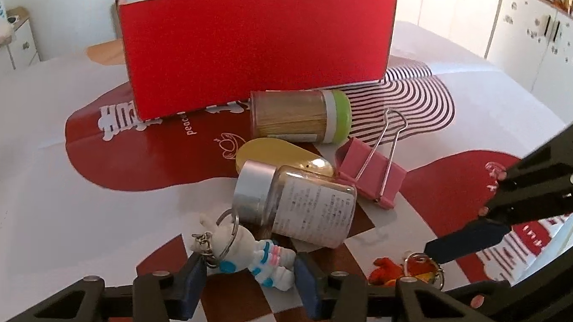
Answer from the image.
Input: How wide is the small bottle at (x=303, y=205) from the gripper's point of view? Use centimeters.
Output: About 3.8cm, judging by the image.
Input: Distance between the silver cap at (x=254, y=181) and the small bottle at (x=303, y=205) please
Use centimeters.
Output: About 3.0cm.
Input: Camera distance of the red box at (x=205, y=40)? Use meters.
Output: 0.237m.
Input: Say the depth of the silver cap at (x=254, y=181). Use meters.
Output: It's roughly 0.174m from the lens.
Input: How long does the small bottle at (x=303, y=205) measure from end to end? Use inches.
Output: I'd guess 2.6in.
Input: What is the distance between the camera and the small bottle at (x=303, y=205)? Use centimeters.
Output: It's 16.7cm away.
